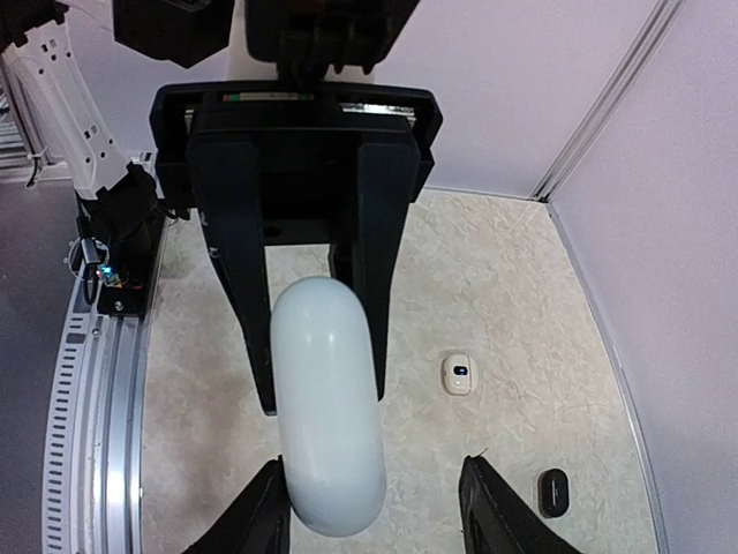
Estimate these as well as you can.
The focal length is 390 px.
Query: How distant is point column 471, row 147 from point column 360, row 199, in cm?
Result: ~64.9 centimeters
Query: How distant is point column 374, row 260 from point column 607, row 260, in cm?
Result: ~69.1 centimeters
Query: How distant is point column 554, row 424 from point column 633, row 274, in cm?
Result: ~30.1 centimeters
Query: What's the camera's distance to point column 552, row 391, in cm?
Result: ~52.3 centimeters
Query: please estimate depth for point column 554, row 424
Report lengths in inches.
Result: ~19.4 inches
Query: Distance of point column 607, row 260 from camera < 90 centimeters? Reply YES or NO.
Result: YES
